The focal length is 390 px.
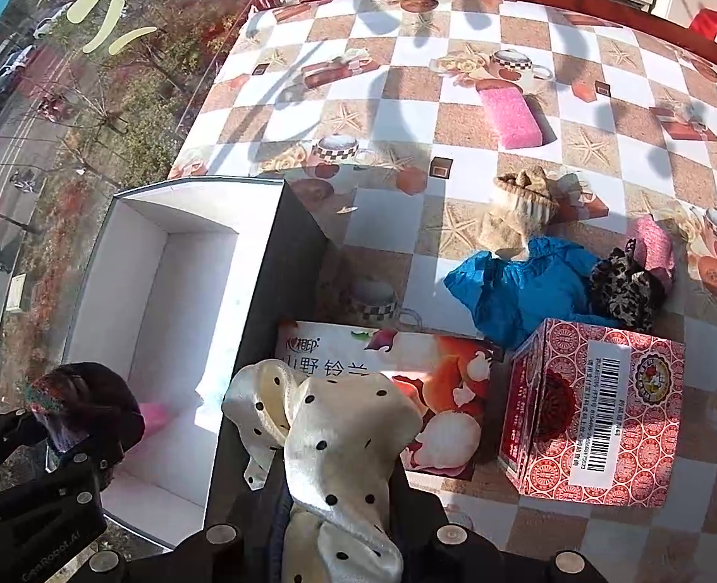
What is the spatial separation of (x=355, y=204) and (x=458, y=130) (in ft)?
0.45

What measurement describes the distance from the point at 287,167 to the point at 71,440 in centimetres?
34.1

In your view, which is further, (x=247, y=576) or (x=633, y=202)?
(x=633, y=202)

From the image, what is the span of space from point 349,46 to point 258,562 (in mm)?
548

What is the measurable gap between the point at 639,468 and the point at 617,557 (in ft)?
0.62

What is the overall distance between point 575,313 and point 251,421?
0.20m

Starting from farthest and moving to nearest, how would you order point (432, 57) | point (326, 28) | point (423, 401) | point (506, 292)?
point (326, 28)
point (432, 57)
point (506, 292)
point (423, 401)

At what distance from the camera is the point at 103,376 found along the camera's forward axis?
0.18 metres

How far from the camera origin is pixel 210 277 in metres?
0.38

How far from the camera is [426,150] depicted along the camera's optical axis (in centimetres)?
37.3

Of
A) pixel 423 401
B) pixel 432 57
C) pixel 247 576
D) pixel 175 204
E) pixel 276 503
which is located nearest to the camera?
pixel 247 576

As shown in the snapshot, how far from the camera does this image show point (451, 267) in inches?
12.99

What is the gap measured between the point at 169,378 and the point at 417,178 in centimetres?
31.8

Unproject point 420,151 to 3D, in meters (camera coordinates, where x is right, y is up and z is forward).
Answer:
(0.062, 0.142, 0.374)

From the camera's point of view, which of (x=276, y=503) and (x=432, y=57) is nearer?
(x=276, y=503)

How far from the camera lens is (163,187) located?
12.68 inches

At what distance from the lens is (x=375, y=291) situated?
0.34 metres

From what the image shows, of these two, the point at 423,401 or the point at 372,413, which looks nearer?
the point at 372,413

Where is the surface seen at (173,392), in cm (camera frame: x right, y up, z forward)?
(-18.8, -9.7, 35.4)

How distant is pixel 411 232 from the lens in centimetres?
34.9

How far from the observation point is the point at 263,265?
259 millimetres

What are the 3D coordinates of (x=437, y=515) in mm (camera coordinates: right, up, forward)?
(20, -53, 81)

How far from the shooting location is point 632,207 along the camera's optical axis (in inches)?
12.03
